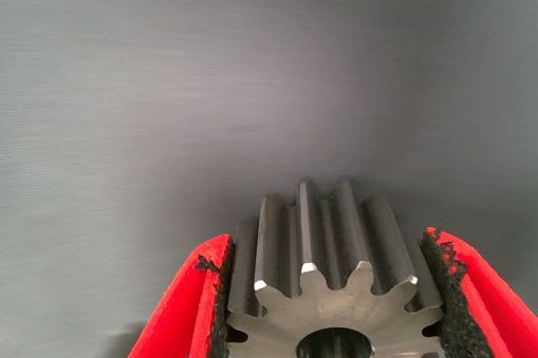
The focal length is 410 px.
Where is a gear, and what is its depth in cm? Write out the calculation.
Location: (335, 298)
Opposite edges: (230, 287), (434, 287)
Span in the image = 434 - 230 = 204 px
Physical span: about 4.0 cm
Distance from the camera = focal length * physical span / span in the image = 410 * 4.0 / 204 = 8.0 cm
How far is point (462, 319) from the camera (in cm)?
7.2
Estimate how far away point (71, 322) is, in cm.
11.0
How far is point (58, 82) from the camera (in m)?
0.084
